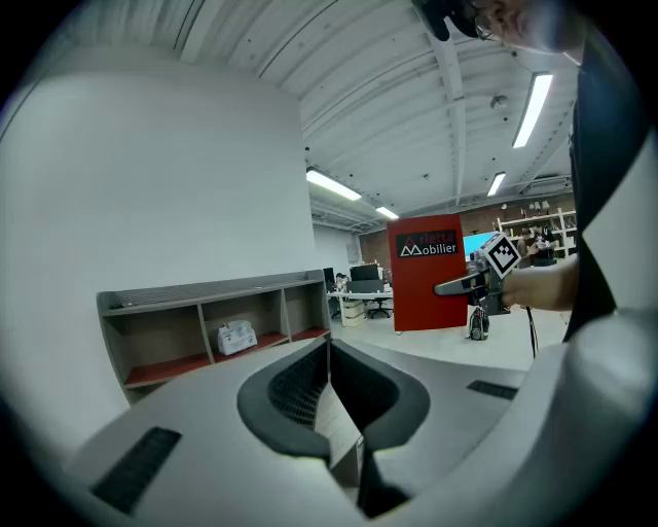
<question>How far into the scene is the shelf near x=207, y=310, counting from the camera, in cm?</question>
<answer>About 49.7 cm.</answer>
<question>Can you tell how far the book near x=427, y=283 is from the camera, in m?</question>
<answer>It's roughly 0.310 m from the lens.</answer>
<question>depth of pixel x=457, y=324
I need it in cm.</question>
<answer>Roughly 27.9 cm.</answer>
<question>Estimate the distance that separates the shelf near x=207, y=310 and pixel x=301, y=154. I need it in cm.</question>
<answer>Straight line: 113.2 cm.</answer>
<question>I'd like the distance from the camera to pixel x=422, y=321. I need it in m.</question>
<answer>The depth is 0.307 m.</answer>
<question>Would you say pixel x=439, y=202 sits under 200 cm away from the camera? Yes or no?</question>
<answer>no</answer>
